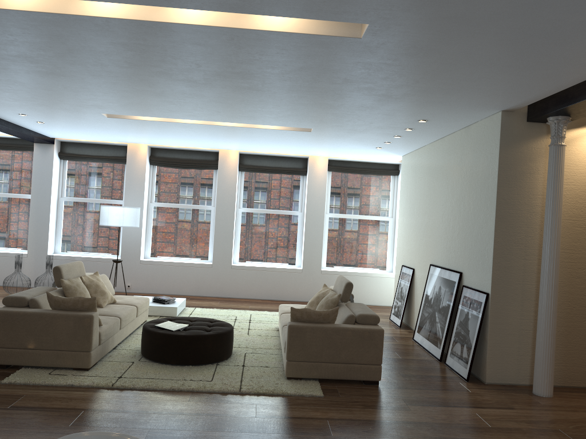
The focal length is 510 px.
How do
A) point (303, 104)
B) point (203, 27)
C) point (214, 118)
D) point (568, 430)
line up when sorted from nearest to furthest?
point (203, 27)
point (568, 430)
point (303, 104)
point (214, 118)

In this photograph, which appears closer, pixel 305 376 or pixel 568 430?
pixel 568 430

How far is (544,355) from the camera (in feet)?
17.1

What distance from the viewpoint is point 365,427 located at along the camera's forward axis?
13.6 ft

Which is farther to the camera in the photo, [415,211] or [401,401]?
[415,211]

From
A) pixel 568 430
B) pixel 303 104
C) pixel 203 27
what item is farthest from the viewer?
pixel 303 104

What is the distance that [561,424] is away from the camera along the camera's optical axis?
4.46m

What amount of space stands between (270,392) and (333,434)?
3.19ft

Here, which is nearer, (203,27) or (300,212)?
(203,27)

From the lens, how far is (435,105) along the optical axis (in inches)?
217

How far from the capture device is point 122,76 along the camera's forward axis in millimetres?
5092

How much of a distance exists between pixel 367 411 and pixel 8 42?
14.5 ft

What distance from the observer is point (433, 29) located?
3.42 meters

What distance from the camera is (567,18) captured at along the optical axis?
10.2 ft

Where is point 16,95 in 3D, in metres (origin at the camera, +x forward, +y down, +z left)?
(6.28, -1.54, 3.42)

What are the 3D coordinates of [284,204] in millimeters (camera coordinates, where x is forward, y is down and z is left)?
(10791, -322, 176)

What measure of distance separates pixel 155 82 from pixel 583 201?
15.8 ft

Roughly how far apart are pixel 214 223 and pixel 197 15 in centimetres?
697

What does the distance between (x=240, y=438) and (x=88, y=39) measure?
3329 mm

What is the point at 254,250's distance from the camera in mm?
10715

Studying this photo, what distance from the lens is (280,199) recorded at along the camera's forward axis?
35.4 feet

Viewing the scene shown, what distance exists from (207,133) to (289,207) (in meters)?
3.05

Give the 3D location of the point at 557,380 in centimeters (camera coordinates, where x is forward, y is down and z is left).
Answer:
(559, 178, -291)
